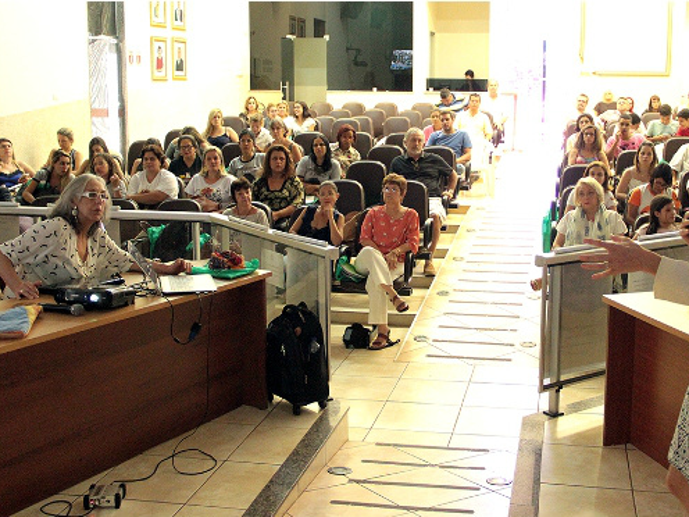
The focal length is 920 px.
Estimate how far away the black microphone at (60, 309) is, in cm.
377.5
